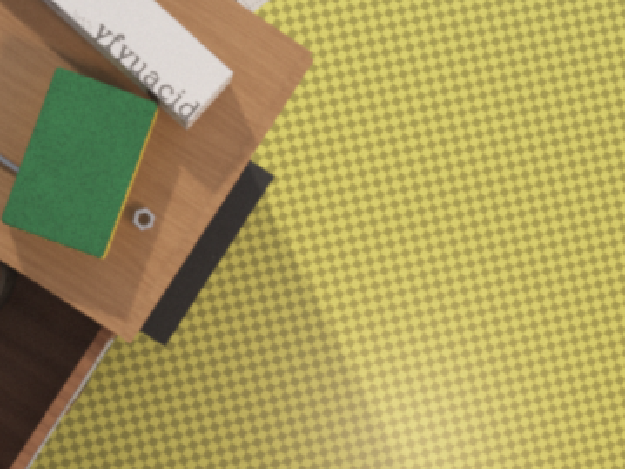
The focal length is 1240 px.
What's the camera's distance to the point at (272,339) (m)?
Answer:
1.48
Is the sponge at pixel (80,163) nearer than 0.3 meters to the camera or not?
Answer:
no
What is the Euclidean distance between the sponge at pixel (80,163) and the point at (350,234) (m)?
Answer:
0.74
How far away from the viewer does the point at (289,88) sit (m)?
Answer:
0.84
